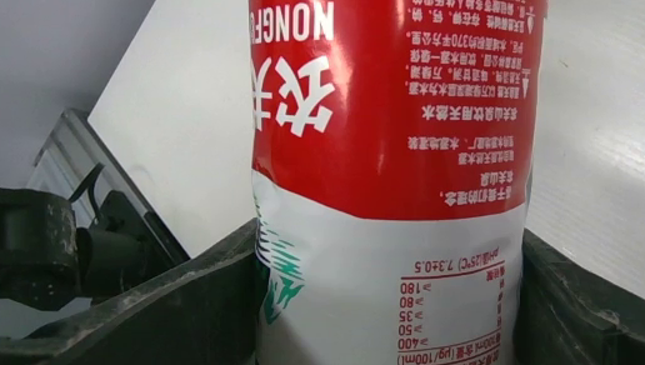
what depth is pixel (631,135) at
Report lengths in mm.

about 295 millimeters

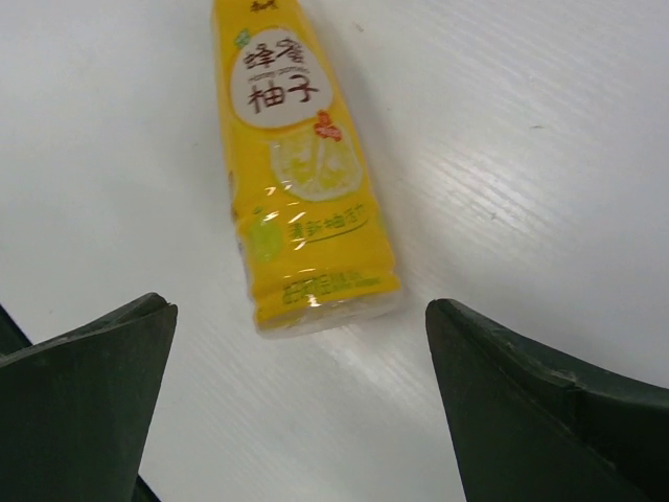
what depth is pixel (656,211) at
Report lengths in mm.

about 203 millimeters

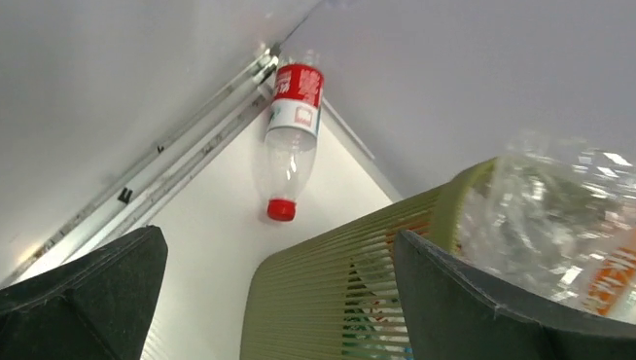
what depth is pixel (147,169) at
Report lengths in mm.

about 464 millimeters

